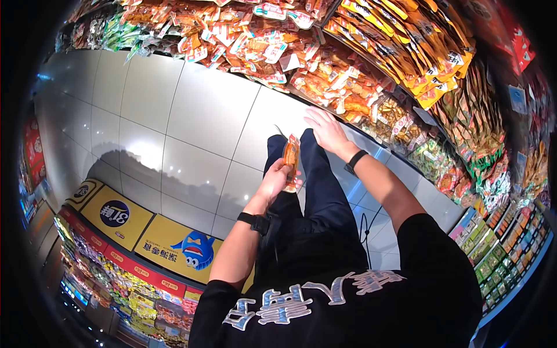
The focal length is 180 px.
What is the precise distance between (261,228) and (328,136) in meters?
0.305

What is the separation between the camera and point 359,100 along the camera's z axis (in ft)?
1.802

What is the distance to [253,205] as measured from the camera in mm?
393

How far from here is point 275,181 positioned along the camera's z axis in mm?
418

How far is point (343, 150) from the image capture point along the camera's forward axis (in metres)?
0.479

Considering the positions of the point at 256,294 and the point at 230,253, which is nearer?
the point at 256,294

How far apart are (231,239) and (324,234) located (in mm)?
293

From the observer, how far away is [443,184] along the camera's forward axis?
0.736 meters

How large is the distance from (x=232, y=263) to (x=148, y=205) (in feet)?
5.980

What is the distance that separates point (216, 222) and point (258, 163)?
79.1cm

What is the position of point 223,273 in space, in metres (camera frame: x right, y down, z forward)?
(-0.133, 0.200, 0.299)

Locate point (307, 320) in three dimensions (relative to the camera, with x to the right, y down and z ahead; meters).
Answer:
(0.022, 0.185, 0.166)

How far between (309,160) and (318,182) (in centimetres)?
26.1

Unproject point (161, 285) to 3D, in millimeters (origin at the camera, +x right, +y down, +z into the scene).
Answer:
(-1059, 925, 954)

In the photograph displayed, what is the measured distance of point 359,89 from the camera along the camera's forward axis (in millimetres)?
493

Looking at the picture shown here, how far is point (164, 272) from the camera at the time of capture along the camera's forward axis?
1059mm

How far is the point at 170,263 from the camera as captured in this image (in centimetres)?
113.5

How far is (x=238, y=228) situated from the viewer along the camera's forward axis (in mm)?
361

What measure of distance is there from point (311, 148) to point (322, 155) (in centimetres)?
6.8
